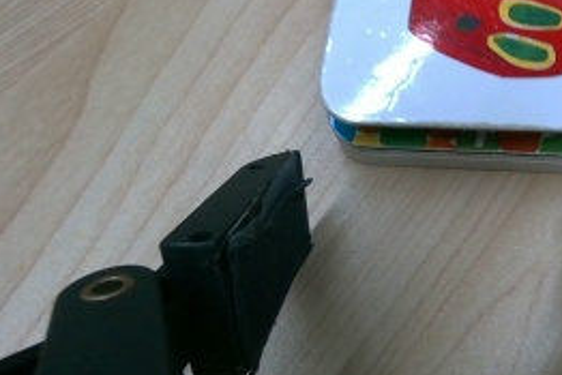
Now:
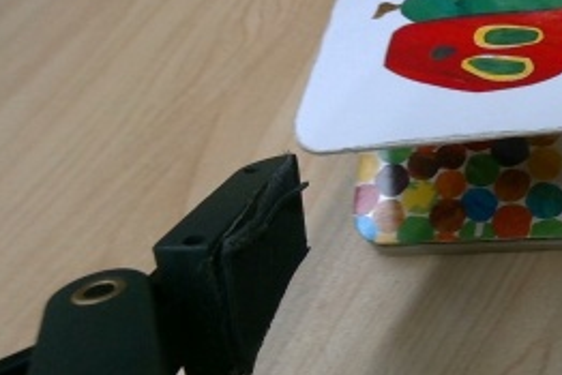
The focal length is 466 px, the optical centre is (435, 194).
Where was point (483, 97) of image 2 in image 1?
moved
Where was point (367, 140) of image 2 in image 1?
moved
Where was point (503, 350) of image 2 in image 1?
[490, 279]
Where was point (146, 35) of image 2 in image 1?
out of view
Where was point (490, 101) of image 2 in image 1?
moved
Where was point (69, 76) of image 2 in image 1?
out of view
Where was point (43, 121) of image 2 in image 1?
out of view
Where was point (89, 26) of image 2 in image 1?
out of view
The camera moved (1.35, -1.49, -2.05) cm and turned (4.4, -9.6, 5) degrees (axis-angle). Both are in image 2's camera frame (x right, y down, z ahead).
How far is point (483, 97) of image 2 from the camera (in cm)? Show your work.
In image 1: it moved, so can't triangulate
Depth ≈ 8.7 cm
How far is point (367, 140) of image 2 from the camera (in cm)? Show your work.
In image 1: it moved, so can't triangulate
Depth ≈ 8.7 cm
